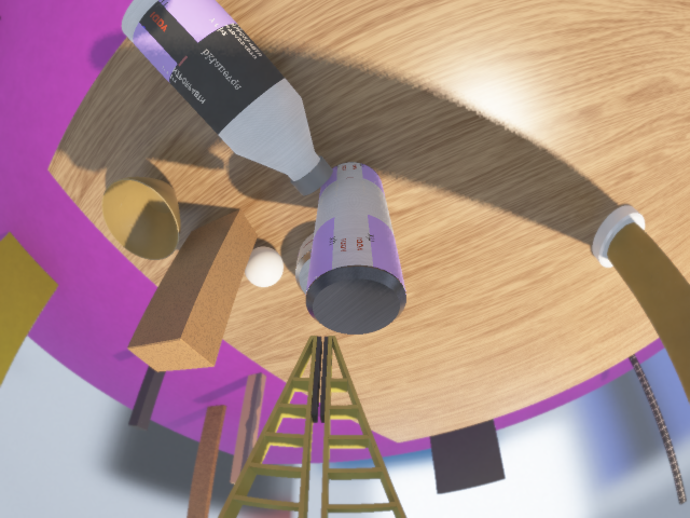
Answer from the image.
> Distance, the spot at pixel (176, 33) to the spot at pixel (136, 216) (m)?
about 0.19 meters
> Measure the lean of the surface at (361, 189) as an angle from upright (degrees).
about 0 deg
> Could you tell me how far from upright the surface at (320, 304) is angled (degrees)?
about 90 deg
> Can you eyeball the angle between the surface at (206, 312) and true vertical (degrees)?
about 0 deg
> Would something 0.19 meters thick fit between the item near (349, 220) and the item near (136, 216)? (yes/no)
no
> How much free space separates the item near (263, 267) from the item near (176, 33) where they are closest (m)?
about 0.08 meters
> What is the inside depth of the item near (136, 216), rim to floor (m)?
about 0.04 meters
